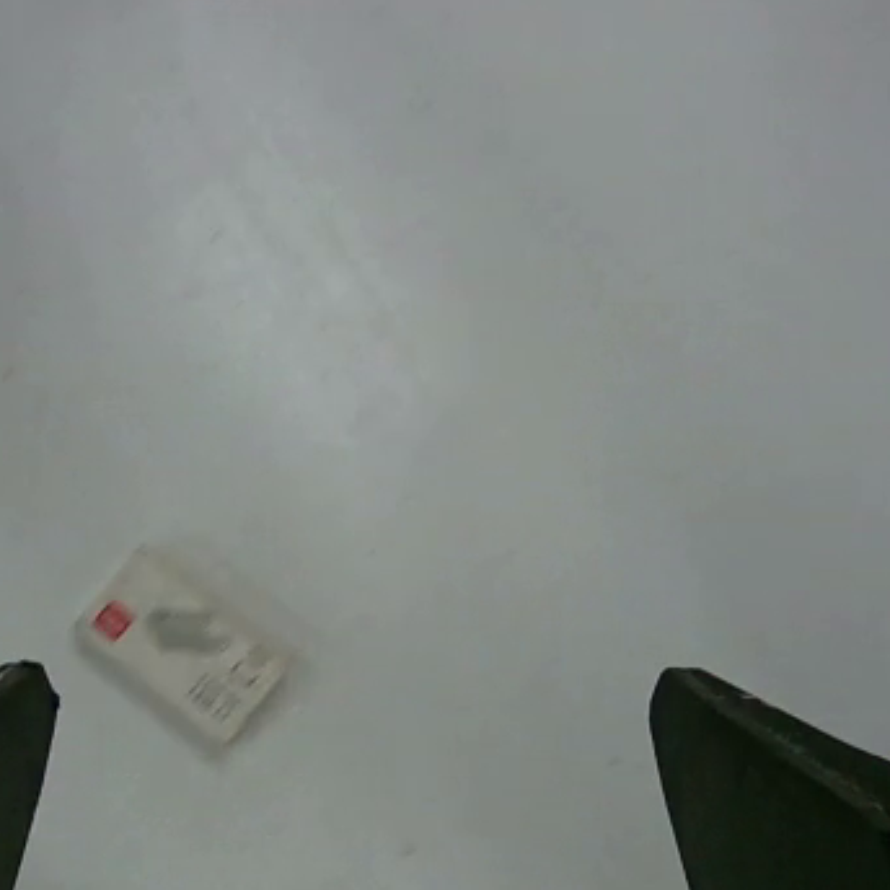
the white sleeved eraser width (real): 34 millimeters
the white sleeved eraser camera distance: 298 millimeters
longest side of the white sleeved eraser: 56 millimeters
